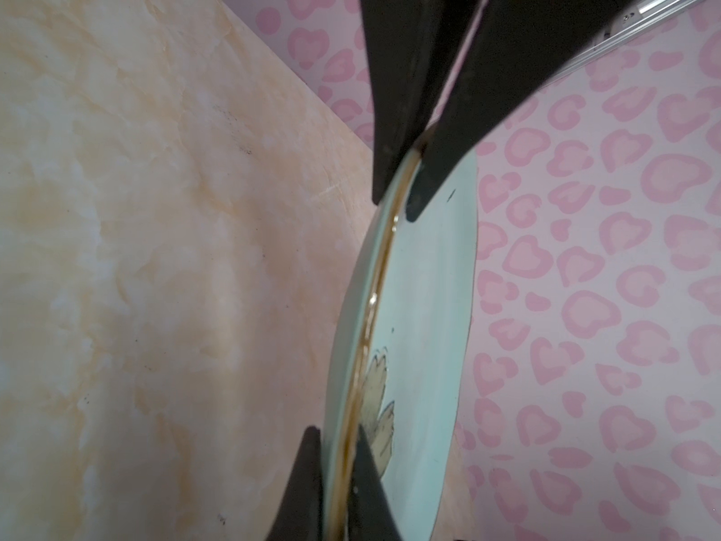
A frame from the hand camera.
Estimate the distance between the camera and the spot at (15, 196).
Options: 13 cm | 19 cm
13 cm
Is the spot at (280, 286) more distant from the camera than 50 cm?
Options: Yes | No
No
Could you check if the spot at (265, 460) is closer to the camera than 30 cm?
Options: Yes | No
Yes
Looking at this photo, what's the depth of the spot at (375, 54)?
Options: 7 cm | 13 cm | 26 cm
7 cm
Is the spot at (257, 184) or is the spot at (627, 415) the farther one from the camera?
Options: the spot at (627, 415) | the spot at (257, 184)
the spot at (627, 415)
